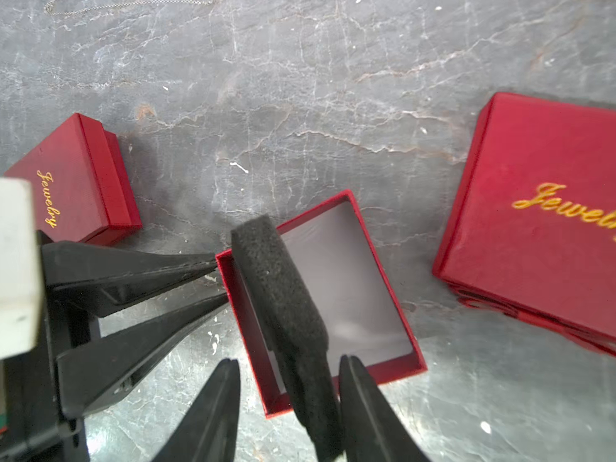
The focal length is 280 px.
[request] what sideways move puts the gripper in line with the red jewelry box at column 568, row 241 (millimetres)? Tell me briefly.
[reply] About 114 millimeters right.
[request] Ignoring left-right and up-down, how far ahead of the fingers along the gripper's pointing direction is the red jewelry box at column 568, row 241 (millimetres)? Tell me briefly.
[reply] Approx. 35 millimeters.
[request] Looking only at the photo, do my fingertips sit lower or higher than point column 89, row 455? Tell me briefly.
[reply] The fingertips are higher in the photo.
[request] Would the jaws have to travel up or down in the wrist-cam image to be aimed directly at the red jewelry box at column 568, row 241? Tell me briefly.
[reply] Direction: up.
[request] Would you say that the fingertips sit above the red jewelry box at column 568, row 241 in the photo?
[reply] No.
